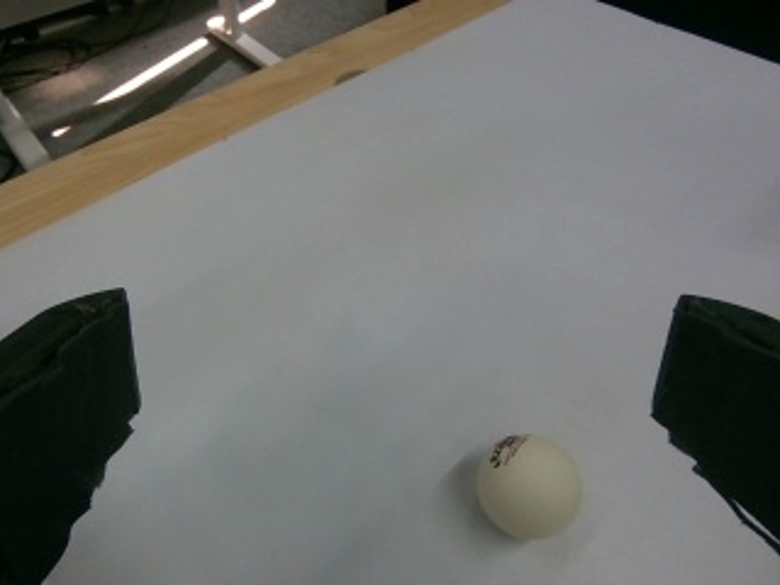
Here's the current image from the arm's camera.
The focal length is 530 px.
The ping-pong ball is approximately 4 cm in width.
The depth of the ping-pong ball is 20 cm.
